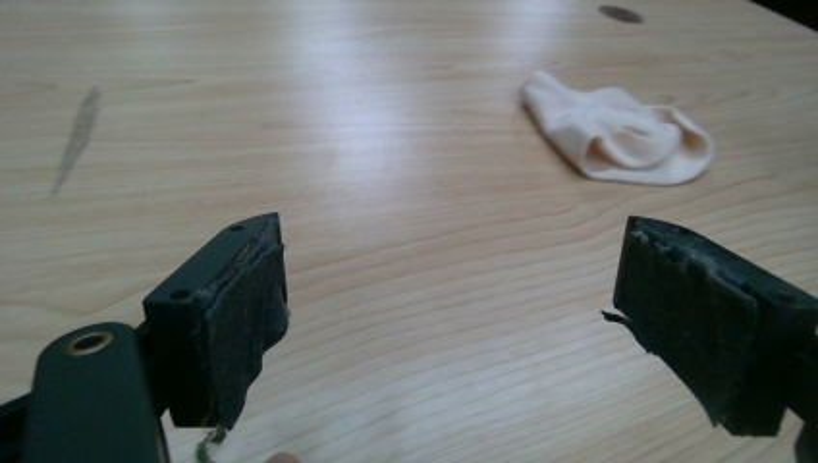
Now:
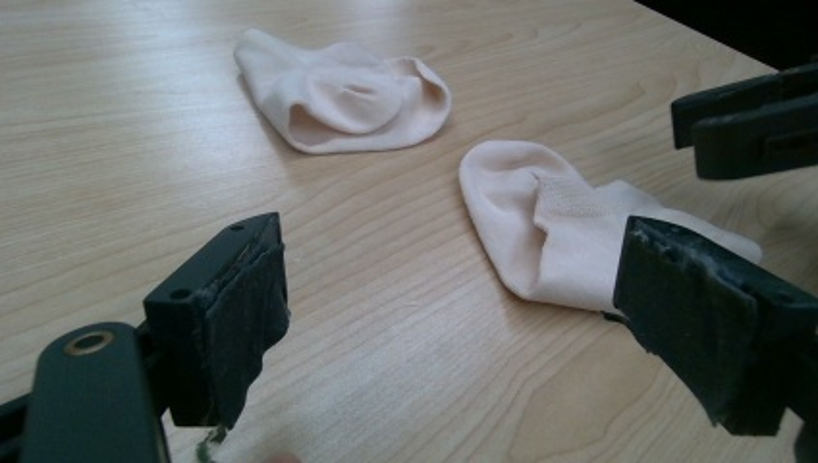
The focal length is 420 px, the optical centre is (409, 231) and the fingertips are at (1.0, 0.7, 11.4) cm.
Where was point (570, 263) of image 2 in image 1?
out of view
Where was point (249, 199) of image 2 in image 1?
[553, 206]
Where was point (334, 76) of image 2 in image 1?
[610, 116]
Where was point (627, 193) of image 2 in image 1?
out of view
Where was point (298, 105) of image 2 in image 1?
[597, 138]
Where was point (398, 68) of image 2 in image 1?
[654, 115]
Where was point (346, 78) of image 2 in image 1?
[622, 119]
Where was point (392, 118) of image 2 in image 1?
[662, 159]
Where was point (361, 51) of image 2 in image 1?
[627, 97]
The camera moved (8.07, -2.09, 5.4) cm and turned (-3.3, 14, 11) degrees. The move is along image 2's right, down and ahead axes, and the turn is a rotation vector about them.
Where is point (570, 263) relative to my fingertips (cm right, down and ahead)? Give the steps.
Same point in image 1: out of view, so can't triangulate
Depth ≈ 15.9 cm
Right of the camera = (x − centre x) × depth / focal length = (570 − 409) × 15.9 / 420 = 6.1 cm
Down from the camera = (y − centre y) × depth / focal length = (263 − 231) × 15.9 / 420 = 1.2 cm
From the fingertips = (right, down, depth) − fingertips = (6.1, 1.2, 15.9) − (1.0, 0.7, 11.4) = (5.1, 0.5, 4.5) cm
If I closed now, would that point be between the fingertips? no
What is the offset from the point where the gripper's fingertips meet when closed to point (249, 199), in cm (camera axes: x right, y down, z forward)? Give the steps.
Same point in image 1: (553, 206)
Lens distortion: small
With the camera's turn undone = (553, 206) rotated by (3.3, -14, -11) degrees = (437, 167)
Shift in x = 437 − 249 = 188 px
Pixels from centre = 437 − 409 = 28 px
Depth = (focal length × move right − pixels from centre × move ahead) / shift = (420 × 8.07 − 28 × 5.4) / 188 = (3389.4 − 151.2) / 188 = 3238.2 / 188 = 17.2 cm
Right of the camera = (x − centre x) × depth / focal length = (249 − 409) × 17.2 / 420 = -6.6 cm
Down from the camera = (y − centre y) × depth / focal length = (199 − 231) × 17.2 / 420 = -1.3 cm
From the fingertips = (right, down, depth) − fingertips = (-6.6, -1.3, 17.2) − (1.0, 0.7, 11.4) = (-7.6, -2.0, 5.8) cm
If I closed now, would that point be between the fingertips? no
